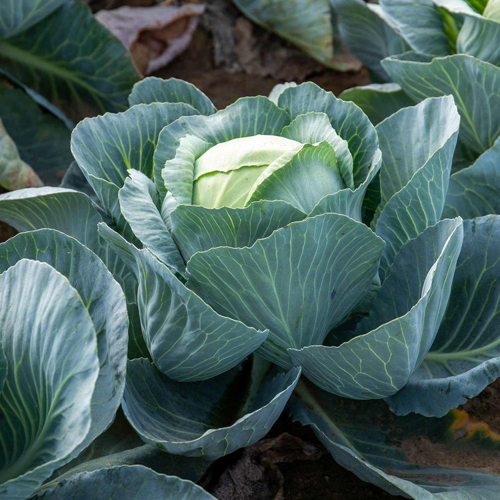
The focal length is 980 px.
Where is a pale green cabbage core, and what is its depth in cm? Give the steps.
Pixel: (237, 169)
Edge pixels: (193, 194), (296, 141)
Apparent span = sqrt((296 - 193)**2 + (194 - 141)**2) = 116 px
Physical span ~ 10.5 cm
Distance = focal length * physical span / apparent span = 980 * 10.5 / 116 = 88.7 cm
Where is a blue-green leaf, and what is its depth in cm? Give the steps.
Pixel: (291, 280)
Edge pixels: (207, 301), (379, 256)
Apparent span = sqrt((379 - 207)**2 + (301 - 256)**2) = 178 px
Physical span ~ 15.5 cm
Distance = focal length * physical span / apparent span = 980 * 15.5 / 178 = 85.3 cm
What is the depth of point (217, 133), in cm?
95.9
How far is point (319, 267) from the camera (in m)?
0.85
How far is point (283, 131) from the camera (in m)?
0.95
